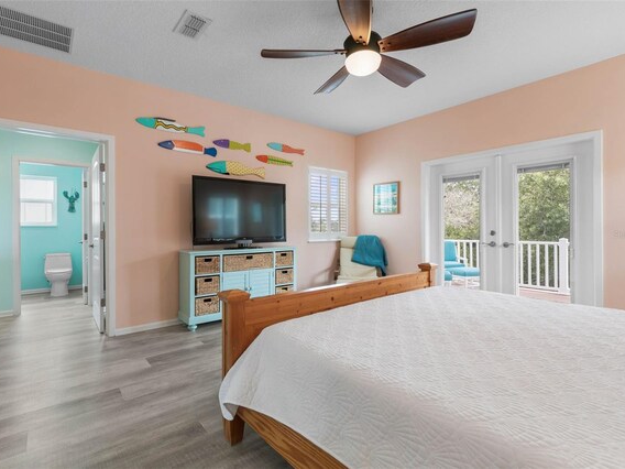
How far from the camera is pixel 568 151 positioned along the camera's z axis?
3309 millimetres

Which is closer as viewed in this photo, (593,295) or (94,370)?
(94,370)

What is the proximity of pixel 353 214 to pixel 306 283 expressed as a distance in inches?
55.7

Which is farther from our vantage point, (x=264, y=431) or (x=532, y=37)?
(x=532, y=37)

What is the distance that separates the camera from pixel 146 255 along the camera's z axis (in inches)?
133

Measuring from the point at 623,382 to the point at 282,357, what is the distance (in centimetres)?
115

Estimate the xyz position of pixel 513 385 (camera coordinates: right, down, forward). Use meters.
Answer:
(0.62, 0.47, 1.02)

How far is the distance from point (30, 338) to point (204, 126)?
2.81 metres

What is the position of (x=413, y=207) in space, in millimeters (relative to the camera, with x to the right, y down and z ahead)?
(1377, -372, 4492)

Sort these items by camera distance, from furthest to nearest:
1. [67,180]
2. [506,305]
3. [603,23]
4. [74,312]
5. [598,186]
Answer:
[67,180], [74,312], [598,186], [603,23], [506,305]

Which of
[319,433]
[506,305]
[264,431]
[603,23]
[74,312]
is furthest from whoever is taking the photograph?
[74,312]

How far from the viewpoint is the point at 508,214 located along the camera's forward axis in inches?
145

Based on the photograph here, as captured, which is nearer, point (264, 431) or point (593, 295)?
point (264, 431)

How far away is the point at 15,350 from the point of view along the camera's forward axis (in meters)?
2.73

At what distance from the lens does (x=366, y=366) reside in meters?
1.14

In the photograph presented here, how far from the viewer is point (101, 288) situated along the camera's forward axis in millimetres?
3217

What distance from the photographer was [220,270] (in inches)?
136

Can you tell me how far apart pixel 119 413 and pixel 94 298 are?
250cm

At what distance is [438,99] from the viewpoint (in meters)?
3.78

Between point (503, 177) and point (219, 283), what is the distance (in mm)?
3380

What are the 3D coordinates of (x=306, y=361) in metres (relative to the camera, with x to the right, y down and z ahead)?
(-0.03, 0.50, 1.26)

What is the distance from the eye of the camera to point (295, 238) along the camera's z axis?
461 centimetres

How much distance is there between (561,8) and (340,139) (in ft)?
10.2
